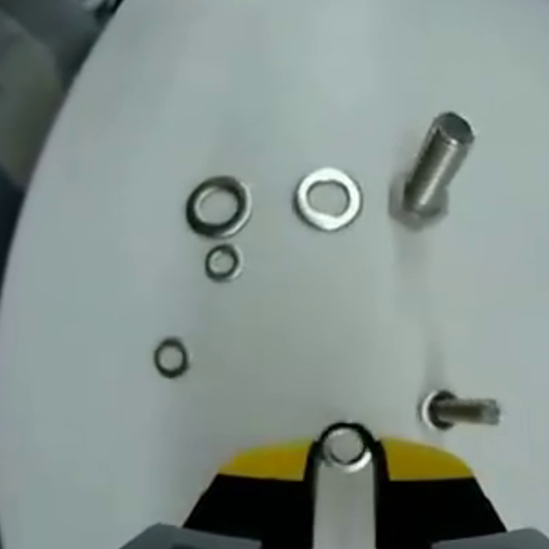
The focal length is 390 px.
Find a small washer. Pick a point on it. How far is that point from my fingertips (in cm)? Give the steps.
Where the fingertips would meet: pixel (344, 447), depth: about 12.5 cm
Small washer: pixel (323, 221), depth: about 19.4 cm
Forward = object depth - fingertip depth = 19.4 - 12.5 = 6.9 cm
Right of the fingertips: about -0.9 cm
Down from the fingertips: about -8.6 cm
Distance = sqrt(forward^2 + right^2 + down^2) = sqrt(6.9^2 + (-0.9)^2 + (-8.6)^2) = 11.1 cm
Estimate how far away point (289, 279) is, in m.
0.185
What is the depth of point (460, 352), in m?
0.178
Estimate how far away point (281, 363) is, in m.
0.172
